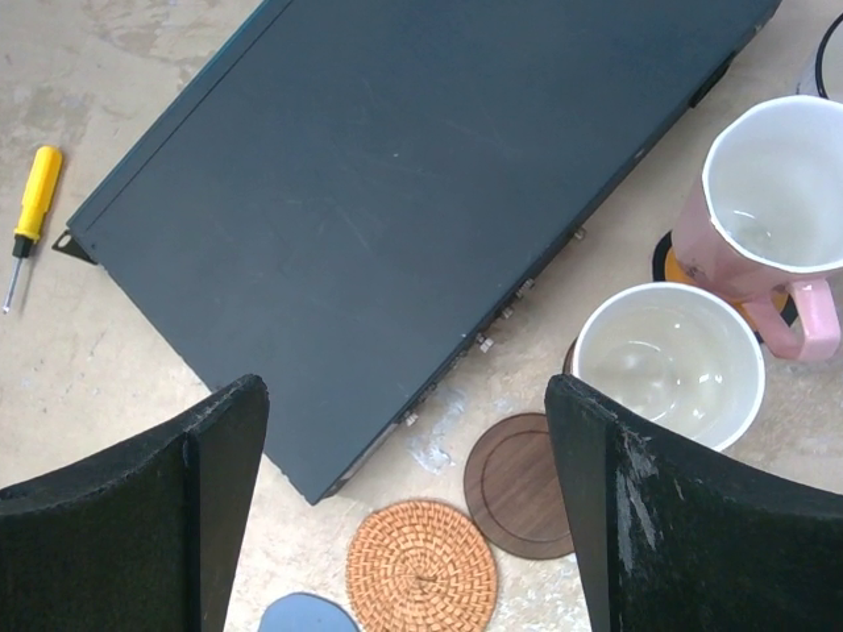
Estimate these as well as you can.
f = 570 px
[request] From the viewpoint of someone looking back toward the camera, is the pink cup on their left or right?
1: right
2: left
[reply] 2
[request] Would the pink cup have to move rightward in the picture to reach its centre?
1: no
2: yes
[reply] 1
